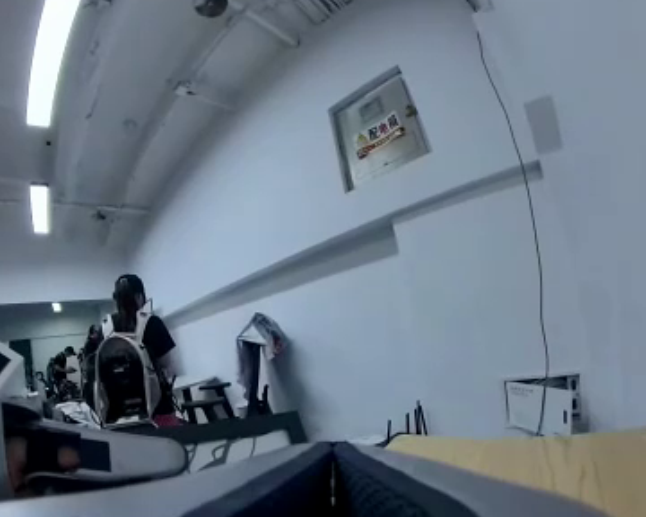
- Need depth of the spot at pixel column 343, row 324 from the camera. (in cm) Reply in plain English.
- The depth of the spot at pixel column 343, row 324 is 145.8 centimeters.
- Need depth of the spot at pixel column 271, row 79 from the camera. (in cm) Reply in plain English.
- The depth of the spot at pixel column 271, row 79 is 190.8 centimeters.
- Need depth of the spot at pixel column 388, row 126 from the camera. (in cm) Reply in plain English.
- The depth of the spot at pixel column 388, row 126 is 128.2 centimeters.
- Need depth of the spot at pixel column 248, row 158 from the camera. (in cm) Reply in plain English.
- The depth of the spot at pixel column 248, row 158 is 198.3 centimeters.
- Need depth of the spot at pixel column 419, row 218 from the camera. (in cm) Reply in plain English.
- The depth of the spot at pixel column 419, row 218 is 114.9 centimeters.
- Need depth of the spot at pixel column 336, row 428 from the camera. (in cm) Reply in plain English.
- The depth of the spot at pixel column 336, row 428 is 141.1 centimeters.
